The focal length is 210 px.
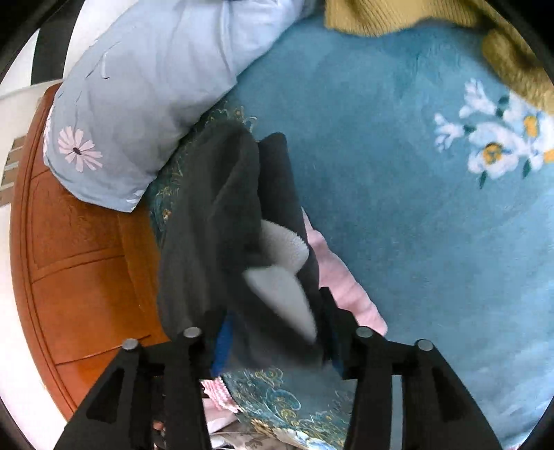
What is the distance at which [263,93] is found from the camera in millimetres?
236

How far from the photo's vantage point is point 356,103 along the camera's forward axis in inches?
6.46

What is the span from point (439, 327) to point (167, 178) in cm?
59.5

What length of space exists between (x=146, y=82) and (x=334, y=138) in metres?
0.337

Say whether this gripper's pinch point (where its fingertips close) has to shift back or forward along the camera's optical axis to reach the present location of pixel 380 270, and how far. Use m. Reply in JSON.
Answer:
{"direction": "forward", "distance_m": 0.047}

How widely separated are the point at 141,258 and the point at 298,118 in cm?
63.8

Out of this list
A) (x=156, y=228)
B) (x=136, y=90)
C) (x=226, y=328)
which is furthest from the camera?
(x=156, y=228)

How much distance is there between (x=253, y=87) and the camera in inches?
9.67

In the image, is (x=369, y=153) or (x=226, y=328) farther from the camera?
(x=369, y=153)

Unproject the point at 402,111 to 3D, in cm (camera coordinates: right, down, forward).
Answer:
(10.9, -10.9, 13.6)

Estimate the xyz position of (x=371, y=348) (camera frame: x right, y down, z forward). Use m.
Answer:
(0.034, 0.039, 0.062)

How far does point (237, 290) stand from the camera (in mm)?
104

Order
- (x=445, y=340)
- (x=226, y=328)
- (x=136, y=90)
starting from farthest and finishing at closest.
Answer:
(x=136, y=90)
(x=445, y=340)
(x=226, y=328)

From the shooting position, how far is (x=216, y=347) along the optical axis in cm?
7.2

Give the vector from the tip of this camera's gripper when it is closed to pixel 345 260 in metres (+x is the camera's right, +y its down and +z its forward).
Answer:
(0.067, -0.013, 0.071)

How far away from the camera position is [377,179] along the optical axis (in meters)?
0.165

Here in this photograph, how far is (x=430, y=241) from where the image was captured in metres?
0.141

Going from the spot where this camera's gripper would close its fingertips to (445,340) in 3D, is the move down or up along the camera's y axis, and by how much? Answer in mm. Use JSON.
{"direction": "down", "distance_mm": 61}

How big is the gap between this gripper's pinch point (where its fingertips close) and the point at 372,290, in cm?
10.7

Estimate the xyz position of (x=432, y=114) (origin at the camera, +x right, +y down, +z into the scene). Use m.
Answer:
(0.131, -0.103, 0.119)

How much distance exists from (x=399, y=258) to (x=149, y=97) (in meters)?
0.444

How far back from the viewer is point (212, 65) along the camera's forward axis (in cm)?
23.8

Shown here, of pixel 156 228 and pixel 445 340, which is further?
pixel 156 228

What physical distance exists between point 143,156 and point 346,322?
516 millimetres

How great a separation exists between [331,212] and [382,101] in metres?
0.122

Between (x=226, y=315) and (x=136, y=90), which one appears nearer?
(x=226, y=315)

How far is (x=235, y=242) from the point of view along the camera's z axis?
0.109m
